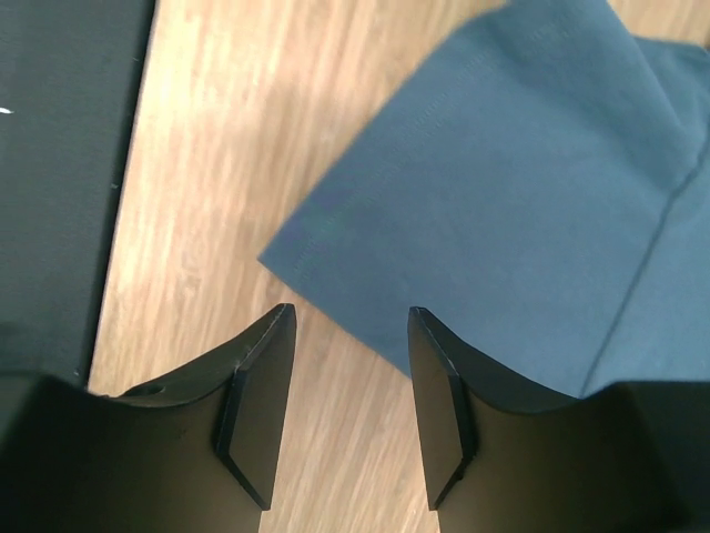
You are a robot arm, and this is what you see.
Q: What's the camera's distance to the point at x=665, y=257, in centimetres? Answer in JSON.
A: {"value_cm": 22.1}
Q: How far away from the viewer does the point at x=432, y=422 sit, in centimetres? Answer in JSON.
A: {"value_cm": 10.5}
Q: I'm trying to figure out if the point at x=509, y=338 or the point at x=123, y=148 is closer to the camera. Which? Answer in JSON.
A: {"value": "point at x=123, y=148"}
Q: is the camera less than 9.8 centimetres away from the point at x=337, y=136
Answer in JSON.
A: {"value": false}
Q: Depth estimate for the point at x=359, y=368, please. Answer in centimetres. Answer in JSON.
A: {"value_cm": 20.2}
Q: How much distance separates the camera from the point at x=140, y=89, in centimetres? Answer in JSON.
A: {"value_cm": 15.4}
